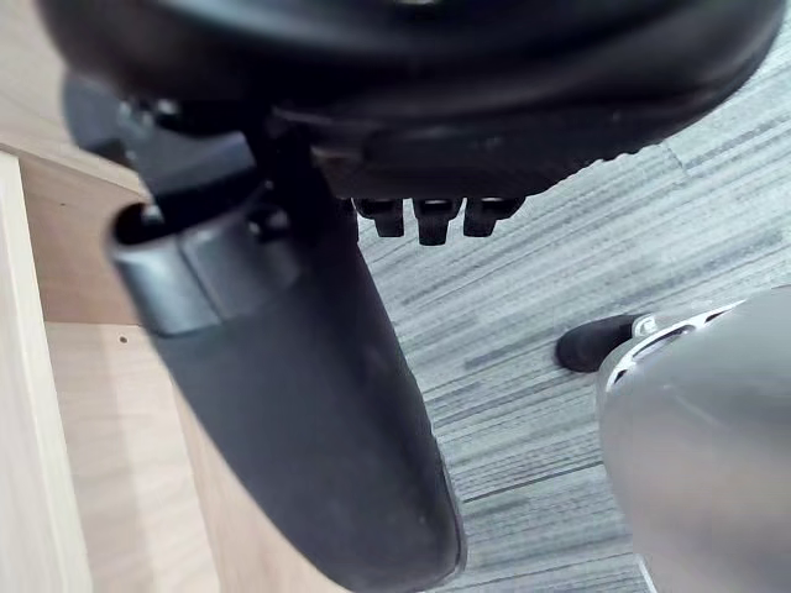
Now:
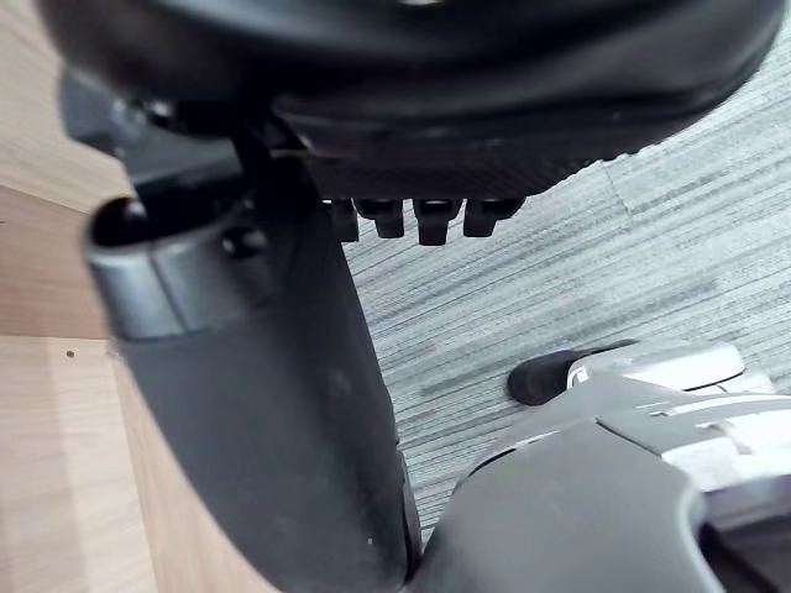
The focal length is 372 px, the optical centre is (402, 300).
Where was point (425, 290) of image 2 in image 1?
[466, 262]
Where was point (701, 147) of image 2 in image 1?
[758, 93]
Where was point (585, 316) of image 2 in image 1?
[639, 279]
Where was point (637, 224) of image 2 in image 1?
[692, 178]
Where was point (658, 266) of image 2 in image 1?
[717, 221]
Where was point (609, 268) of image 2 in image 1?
[664, 227]
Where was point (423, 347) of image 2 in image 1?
[466, 320]
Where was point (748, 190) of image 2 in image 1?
out of view
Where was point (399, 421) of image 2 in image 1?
[444, 395]
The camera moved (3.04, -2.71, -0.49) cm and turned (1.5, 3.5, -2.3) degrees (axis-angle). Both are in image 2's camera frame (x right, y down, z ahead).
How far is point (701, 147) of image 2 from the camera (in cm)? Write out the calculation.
Match in image 1: (758, 93)
Lens distortion: too large to triangulate
Depth by eye ≈ 51.2 cm
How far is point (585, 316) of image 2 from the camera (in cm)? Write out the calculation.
Match in image 1: (639, 279)
Lens distortion: small
Without the rotation = (639, 279) rotated by (-1.5, -3.5, 2.3) degrees = (608, 298)
Shift in x = 608 - 585 = 23 px
Pixels from centre = 608 - 402 = 206 px
Depth = (focal length * move right - pixels from centre * move ahead) / shift = (372 * 3.04 - 206 * (-0.49)) / 23 = (1130.88 - (-100.94)) / 23 = 1231.82 / 23 = 53.6 cm
